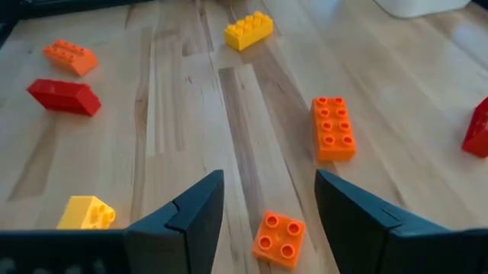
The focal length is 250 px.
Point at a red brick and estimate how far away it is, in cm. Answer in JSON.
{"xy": [64, 97], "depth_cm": 25.8}
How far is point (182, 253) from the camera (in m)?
0.057
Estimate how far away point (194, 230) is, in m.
0.065
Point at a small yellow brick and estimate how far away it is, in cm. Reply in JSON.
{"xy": [87, 211], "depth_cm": 18.1}
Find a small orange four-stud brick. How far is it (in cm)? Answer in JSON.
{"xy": [278, 239], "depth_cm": 17.5}
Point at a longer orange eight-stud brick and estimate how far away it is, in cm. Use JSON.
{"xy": [334, 127], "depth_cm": 23.0}
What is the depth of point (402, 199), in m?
0.207
